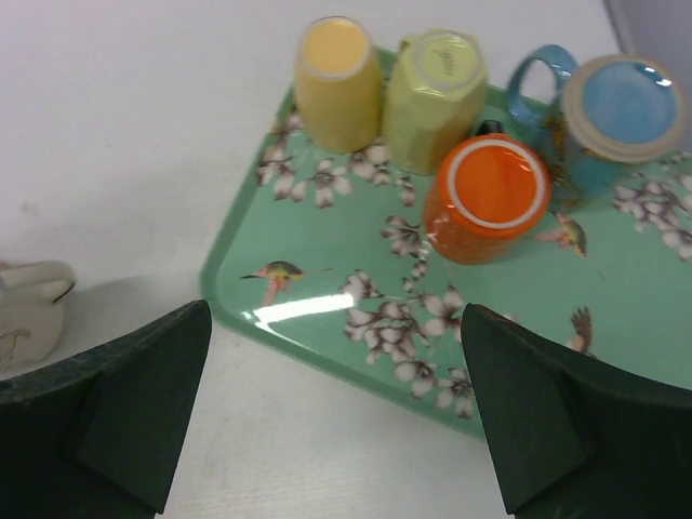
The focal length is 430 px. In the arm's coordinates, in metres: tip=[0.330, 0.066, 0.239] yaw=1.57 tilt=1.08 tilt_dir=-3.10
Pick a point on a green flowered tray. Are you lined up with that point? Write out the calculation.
Green flowered tray: pixel (351, 294)
Spot straight below the gripper: (357, 335)
Gap right in the picture: about -0.005 m
Gap up in the picture: about 0.037 m
Picture right, in the arm's axes = (cos(yaw), sin(yaw)) = (cos(1.57), sin(1.57)) = (0.001, 1.000)
Picture up, in the arm's axes = (-sin(yaw), cos(yaw)) = (-1.000, 0.001)
Move = gap right * picture right + gap up * picture up = -0.005 * (0.001, 1.000) + 0.037 * (-1.000, 0.001) = (-0.037, -0.005) m
Goal = tip + move = (0.330, 0.066) + (-0.037, -0.005) = (0.293, 0.061) m
Length of the move = sqrt((-0.037)^2 + (-0.005)^2) = 0.037 m
Lined up (within 0.02 m)? 0.037 >= 0.02, so no
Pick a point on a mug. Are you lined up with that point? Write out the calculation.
Mug: pixel (35, 289)
Spot straight below the gripper: (357, 335)
Gap right in the picture: about -0.261 m
Gap up in the picture: about 0.033 m
Picture right, in the arm's axes = (cos(yaw), sin(yaw)) = (cos(1.57), sin(1.57)) = (0.001, 1.000)
Picture up, in the arm's axes = (-sin(yaw), cos(yaw)) = (-1.000, 0.001)
Move = gap right * picture right + gap up * picture up = -0.261 * (0.001, 1.000) + 0.033 * (-1.000, 0.001) = (-0.033, -0.261) m
Goal = tip + move = (0.330, 0.066) + (-0.033, -0.261) = (0.297, -0.195) m
Length of the move = sqrt((-0.033)^2 + (-0.261)^2) = 0.263 m
Lined up (within 0.02 m)? 0.263 >= 0.02, so no
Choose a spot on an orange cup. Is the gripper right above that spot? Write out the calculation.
Orange cup: pixel (489, 195)
Spot straight below the gripper: (357, 335)
Gap right in the picture: about 0.099 m
Gap up in the picture: about 0.099 m
Picture right, in the arm's axes = (cos(yaw), sin(yaw)) = (cos(1.57), sin(1.57)) = (0.001, 1.000)
Picture up, in the arm's axes = (-sin(yaw), cos(yaw)) = (-1.000, 0.001)
Move = gap right * picture right + gap up * picture up = 0.099 * (0.001, 1.000) + 0.099 * (-1.000, 0.001) = (-0.099, 0.099) m
Goal = tip + move = (0.330, 0.066) + (-0.099, 0.099) = (0.231, 0.165) m
Length of the move = sqrt((-0.099)^2 + 0.099^2) = 0.140 m
Lined up (within 0.02 m)? 0.140 >= 0.02, so no
